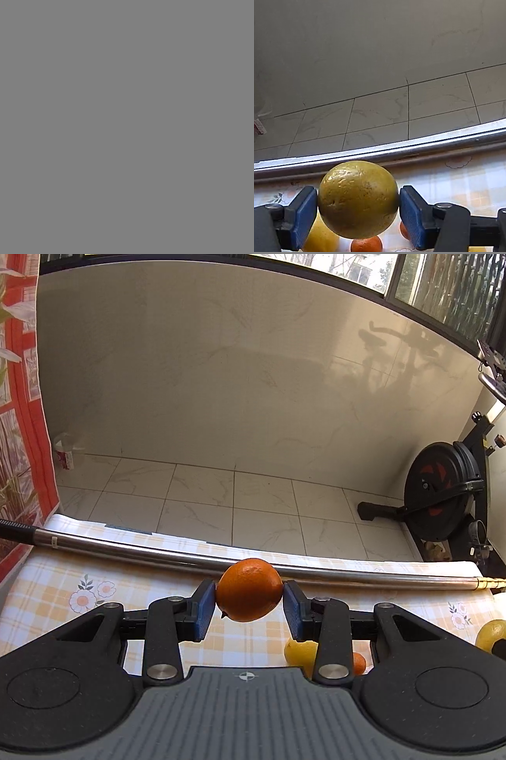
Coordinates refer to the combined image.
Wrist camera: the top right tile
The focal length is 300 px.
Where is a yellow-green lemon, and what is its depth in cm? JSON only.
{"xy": [357, 199], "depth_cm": 11.4}
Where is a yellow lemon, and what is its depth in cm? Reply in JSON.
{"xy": [320, 240], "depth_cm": 33.2}
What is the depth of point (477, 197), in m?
0.338
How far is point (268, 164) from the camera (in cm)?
58.9
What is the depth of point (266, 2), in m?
1.316
